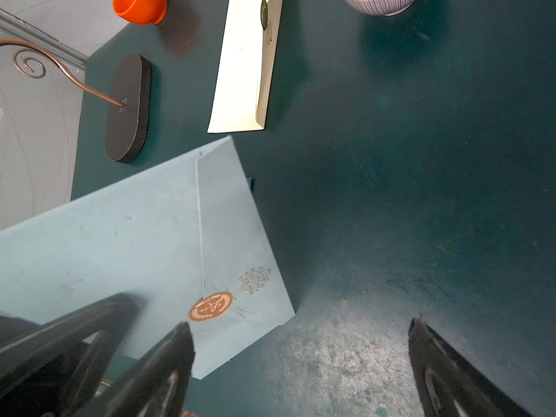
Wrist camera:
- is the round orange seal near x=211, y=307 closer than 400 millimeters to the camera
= yes
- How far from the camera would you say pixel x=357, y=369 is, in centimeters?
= 22
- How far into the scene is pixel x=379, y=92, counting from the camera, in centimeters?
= 24
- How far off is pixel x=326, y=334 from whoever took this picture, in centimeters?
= 24
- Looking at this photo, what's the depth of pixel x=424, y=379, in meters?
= 0.09
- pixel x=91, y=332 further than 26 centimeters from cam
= no
